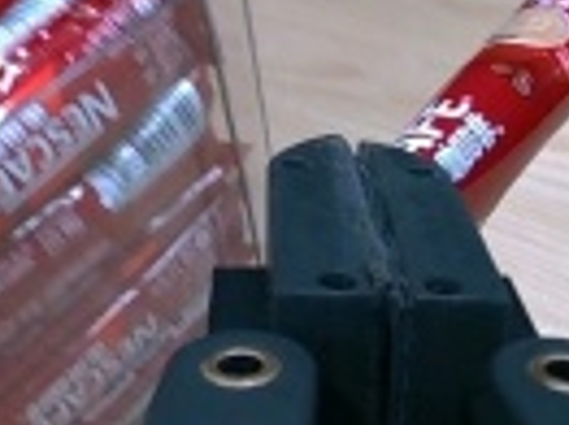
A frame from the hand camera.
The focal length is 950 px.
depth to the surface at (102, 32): 0.19 meters
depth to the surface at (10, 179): 0.18 meters
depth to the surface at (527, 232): 0.27 meters
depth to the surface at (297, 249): 0.09 meters
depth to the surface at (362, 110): 0.25 meters
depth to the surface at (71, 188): 0.19 meters
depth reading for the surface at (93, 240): 0.20 meters
